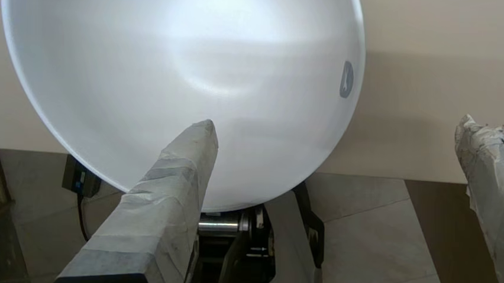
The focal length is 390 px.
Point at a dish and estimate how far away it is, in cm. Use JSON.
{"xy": [165, 28], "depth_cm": 16.3}
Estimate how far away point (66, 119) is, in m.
0.14
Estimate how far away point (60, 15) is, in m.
0.13
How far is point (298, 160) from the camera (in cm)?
14.5
